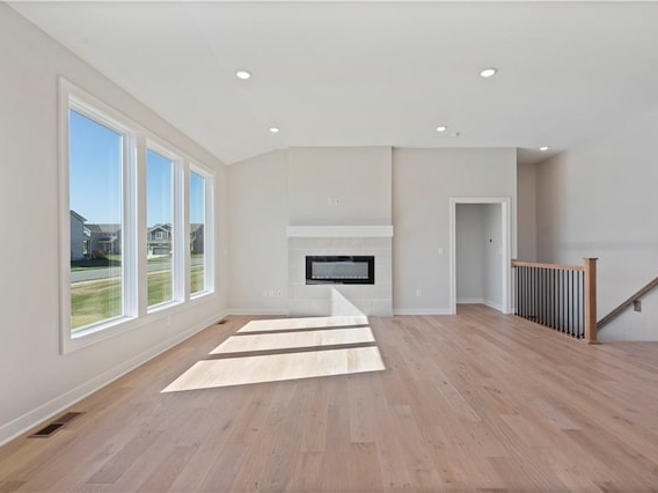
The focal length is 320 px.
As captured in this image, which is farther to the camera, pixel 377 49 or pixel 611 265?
pixel 611 265

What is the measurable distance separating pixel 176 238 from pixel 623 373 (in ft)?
17.5

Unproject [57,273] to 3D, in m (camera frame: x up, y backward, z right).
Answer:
(-0.20, -2.52, -2.02)

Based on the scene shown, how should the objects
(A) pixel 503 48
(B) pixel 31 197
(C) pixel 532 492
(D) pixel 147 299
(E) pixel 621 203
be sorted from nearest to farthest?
(C) pixel 532 492 → (B) pixel 31 197 → (A) pixel 503 48 → (D) pixel 147 299 → (E) pixel 621 203

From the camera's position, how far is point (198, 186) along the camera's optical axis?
17.5 feet

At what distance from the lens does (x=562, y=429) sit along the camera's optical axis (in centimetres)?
200

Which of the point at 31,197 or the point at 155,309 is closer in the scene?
the point at 31,197

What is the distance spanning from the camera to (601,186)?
499 cm

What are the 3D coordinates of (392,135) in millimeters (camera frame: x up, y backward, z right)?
(1762, -5082, 1018)

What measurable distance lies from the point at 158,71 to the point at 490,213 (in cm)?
598

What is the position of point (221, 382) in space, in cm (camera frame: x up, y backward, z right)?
(-122, -293, -95)

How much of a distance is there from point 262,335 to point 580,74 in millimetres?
4829

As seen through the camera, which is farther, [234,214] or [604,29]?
[234,214]

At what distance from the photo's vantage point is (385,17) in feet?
8.07

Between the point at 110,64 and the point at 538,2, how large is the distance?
3.50 meters

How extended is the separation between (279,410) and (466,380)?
165 cm

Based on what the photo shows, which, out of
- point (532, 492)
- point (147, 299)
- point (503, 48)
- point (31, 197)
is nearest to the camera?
point (532, 492)

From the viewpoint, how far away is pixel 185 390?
279 centimetres

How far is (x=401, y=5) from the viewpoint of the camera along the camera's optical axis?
2.34 meters

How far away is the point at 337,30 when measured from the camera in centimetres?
261

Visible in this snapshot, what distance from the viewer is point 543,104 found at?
3943 millimetres

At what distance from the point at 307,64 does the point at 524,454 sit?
3.49 metres

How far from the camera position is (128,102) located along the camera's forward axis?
3372 millimetres
